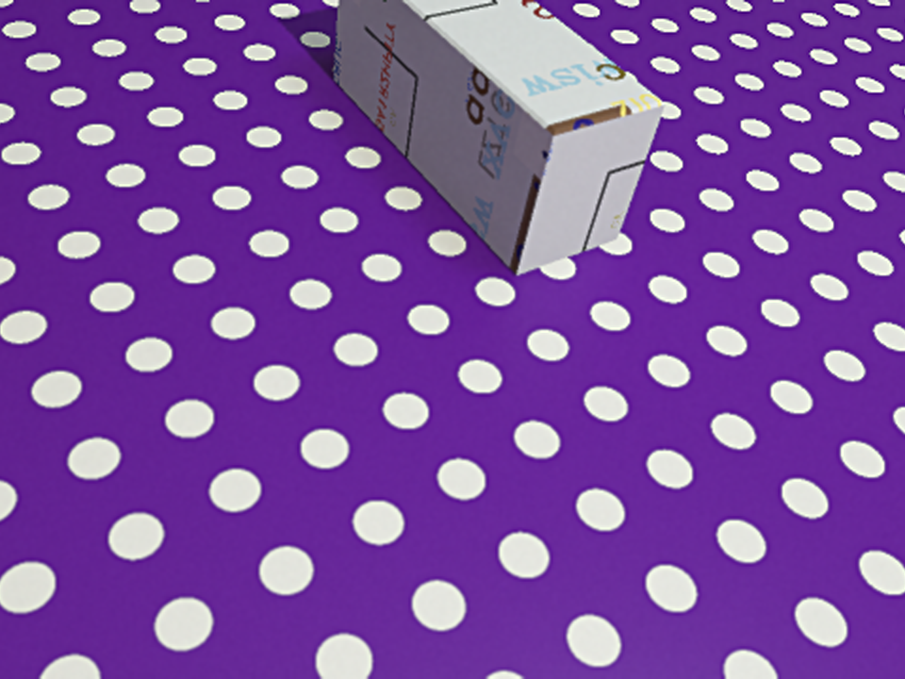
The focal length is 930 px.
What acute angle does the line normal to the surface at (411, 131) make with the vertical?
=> roughly 90°
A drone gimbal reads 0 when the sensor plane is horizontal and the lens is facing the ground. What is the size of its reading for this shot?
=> roughly 44°
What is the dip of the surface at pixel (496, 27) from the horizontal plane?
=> roughly 0°
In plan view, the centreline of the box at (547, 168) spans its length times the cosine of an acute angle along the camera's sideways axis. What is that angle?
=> roughly 57°
